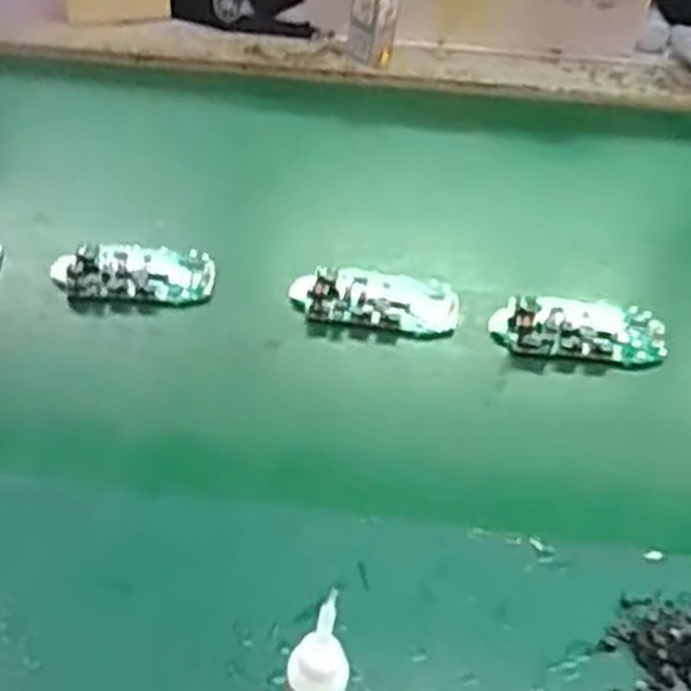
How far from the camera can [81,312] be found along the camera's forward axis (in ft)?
1.851

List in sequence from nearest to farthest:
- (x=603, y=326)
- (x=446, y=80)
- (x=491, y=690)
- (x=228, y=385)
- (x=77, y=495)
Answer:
(x=491, y=690), (x=77, y=495), (x=228, y=385), (x=603, y=326), (x=446, y=80)

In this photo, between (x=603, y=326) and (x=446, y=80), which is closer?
(x=603, y=326)

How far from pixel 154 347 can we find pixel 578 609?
0.865 feet

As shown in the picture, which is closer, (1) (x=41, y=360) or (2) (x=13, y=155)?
(1) (x=41, y=360)

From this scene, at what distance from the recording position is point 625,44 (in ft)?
2.571

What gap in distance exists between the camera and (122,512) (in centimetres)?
45.5

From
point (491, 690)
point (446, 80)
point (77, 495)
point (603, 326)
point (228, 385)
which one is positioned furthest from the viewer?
point (446, 80)

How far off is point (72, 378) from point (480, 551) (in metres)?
0.237

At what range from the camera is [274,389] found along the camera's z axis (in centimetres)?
51.4

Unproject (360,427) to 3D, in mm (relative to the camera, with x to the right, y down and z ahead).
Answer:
(7, 44, 500)

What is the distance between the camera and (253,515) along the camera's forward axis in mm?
463

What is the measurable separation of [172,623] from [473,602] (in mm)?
140

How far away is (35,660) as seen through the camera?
0.406 m

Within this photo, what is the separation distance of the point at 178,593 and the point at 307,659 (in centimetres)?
10.2

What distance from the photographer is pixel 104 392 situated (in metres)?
0.500

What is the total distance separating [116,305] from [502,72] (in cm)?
38.3

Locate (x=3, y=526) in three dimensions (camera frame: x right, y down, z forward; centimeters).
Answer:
(-16.4, 8.7, 43.5)

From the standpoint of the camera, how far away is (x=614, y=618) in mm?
438

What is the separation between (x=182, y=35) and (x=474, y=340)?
0.389m

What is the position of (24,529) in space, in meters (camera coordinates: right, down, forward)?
(-0.154, 0.088, 0.436)

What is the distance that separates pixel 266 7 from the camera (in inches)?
31.75

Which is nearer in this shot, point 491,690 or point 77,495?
point 491,690
